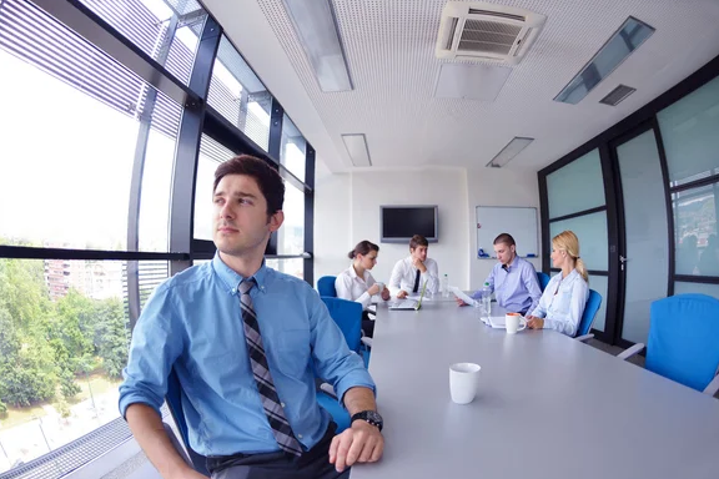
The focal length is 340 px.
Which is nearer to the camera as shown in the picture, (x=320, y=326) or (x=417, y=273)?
(x=320, y=326)

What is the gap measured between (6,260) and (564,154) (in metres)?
6.52

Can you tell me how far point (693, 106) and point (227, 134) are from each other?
4.45m

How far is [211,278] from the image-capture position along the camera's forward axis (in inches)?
42.1

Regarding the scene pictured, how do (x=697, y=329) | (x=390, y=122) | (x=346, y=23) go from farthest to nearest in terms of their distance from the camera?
(x=390, y=122), (x=346, y=23), (x=697, y=329)

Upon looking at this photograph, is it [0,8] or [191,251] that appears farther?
[191,251]

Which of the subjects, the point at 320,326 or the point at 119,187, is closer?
the point at 320,326

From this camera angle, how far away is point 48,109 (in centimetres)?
154

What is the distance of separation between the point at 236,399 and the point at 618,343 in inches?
204

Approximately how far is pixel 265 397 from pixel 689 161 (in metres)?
4.51

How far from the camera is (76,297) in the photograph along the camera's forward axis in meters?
1.67

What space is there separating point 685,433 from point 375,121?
4.00m

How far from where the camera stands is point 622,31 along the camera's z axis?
259cm

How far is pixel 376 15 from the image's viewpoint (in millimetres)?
2411

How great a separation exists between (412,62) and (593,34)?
1391mm

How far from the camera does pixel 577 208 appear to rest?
544 cm

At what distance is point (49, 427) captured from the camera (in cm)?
155

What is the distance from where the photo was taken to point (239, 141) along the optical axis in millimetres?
2918

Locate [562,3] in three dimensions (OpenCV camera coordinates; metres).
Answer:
(1.38, -1.61, 2.29)

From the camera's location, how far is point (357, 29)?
8.37 feet

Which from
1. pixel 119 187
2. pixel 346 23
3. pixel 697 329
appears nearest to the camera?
pixel 697 329

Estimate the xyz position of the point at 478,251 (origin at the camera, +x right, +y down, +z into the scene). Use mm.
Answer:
(2280, 223, 6435)

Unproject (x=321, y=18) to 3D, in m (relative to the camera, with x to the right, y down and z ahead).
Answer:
(-0.28, -1.61, 2.43)
